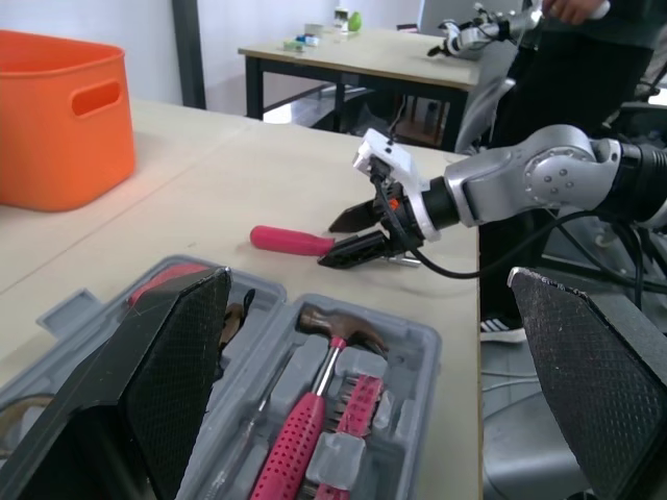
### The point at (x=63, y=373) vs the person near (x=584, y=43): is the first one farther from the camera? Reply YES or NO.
NO

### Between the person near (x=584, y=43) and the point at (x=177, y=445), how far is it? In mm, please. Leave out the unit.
1072

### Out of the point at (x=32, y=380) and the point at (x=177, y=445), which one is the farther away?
point at (x=32, y=380)

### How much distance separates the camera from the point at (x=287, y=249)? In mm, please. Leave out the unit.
411

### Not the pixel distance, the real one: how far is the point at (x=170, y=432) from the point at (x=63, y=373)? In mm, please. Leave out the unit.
250

